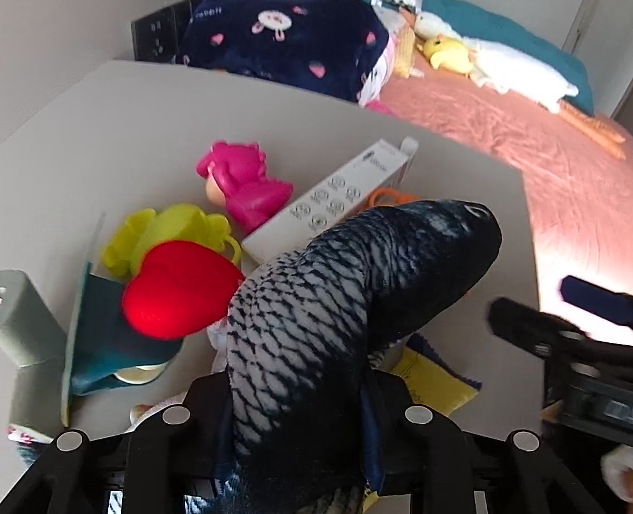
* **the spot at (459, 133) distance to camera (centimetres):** 88.4
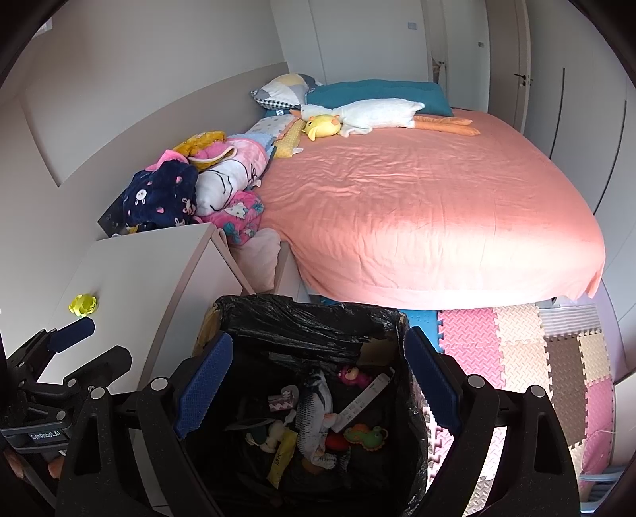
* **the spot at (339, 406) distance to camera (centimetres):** 41.0
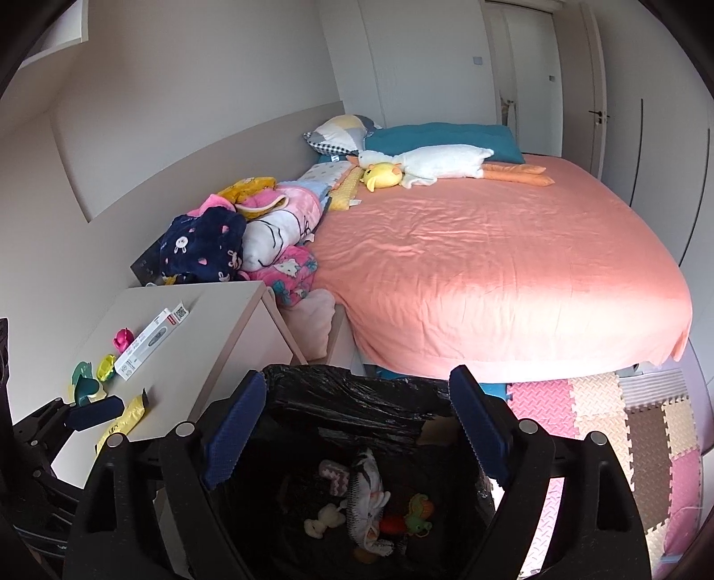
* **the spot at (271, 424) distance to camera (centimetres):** 38.3
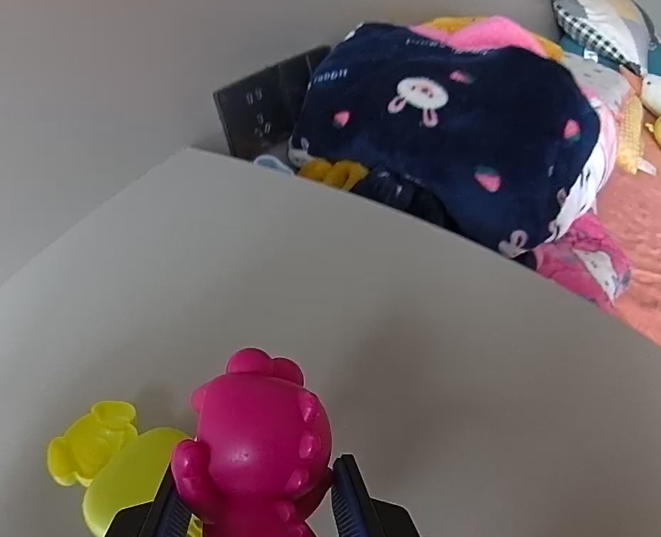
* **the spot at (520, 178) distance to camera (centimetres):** 33.3
